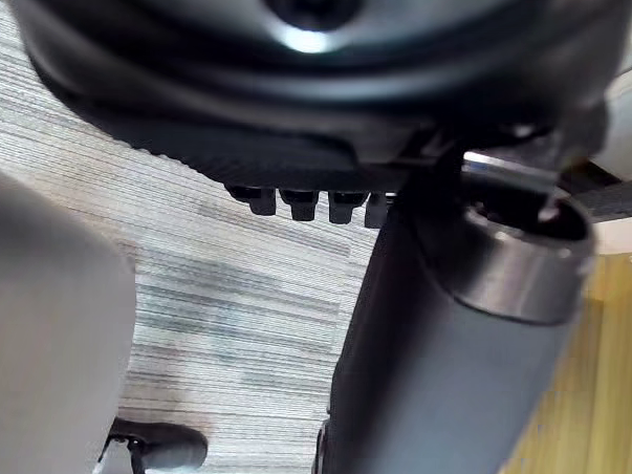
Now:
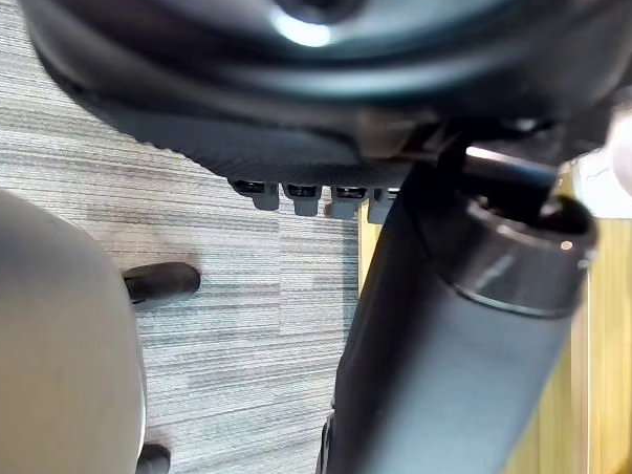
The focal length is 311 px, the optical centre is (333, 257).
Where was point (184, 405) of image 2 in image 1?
[233, 399]
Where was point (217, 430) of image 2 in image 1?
[255, 432]
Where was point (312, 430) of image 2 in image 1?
hidden
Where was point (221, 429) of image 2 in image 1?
[259, 432]
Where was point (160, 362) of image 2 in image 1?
[223, 351]
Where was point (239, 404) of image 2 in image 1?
[280, 411]
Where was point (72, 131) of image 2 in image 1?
hidden
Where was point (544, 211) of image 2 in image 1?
on the gripper
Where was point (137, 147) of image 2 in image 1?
hidden
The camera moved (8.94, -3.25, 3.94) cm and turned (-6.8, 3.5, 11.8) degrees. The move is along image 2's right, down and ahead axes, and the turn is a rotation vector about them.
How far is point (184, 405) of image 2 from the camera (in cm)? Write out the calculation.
In image 1: (233, 399)
Lens distortion: small
Corrected for the turn = (233, 399) rotated by (6.8, -3.5, -11.8) degrees = (244, 377)
Shift in x = 244 − 184 = 60 px
Pixels from centre = 244 − 333 = -89 px
Depth = (focal length × move right − pixels from centre × move ahead) / shift = (311 × 8.94 − (-89) × 3.94) / 60 = (2780.34 − (-350.66)) / 60 = 3131 / 60 = 52.2 cm
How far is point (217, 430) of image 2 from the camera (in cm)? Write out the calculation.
In image 1: (255, 432)
Lens distortion: small
Corrected for the turn = (255, 432) rotated by (6.8, -3.5, -11.8) degrees = (272, 402)
Shift in x = 272 − 217 = 55 px
Pixels from centre = 272 − 333 = -61 px
Depth = (focal length × move right − pixels from centre × move ahead) / shift = (311 × 8.94 − (-61) × 3.94) / 55 = (2780.34 − (-240.34)) / 55 = 3020.68 / 55 = 54.9 cm
